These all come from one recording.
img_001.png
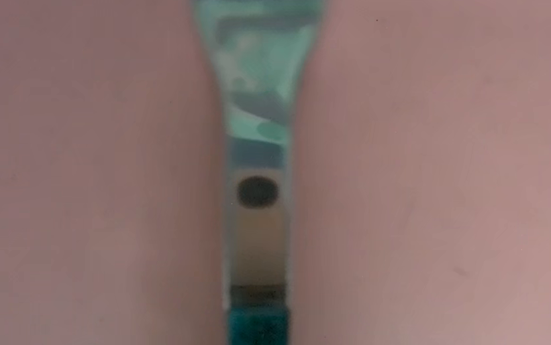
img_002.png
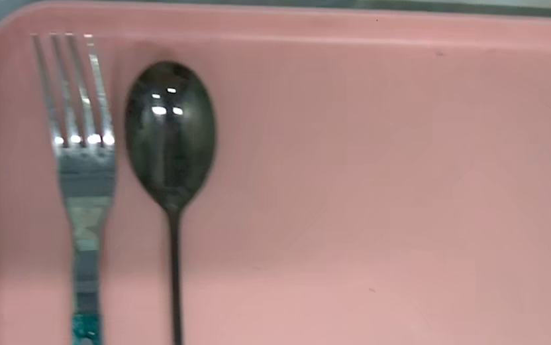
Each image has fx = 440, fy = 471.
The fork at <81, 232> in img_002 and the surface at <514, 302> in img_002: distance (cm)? 20.0 centimetres
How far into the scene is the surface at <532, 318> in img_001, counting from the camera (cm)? 8.6 centimetres
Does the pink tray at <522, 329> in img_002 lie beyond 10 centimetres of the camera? yes
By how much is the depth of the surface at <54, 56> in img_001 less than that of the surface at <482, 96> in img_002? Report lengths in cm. 14.6 centimetres
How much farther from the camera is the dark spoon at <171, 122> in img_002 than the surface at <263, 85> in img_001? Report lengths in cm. 10.4 centimetres
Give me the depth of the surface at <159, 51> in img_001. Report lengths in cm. 7.9 centimetres
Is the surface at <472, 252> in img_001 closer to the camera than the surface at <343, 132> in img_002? yes
